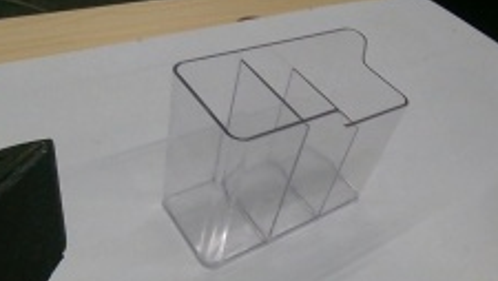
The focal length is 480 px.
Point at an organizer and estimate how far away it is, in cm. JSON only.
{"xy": [257, 107], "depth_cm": 26.3}
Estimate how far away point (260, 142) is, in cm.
21.2
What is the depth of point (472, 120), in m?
0.439
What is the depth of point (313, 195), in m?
0.289
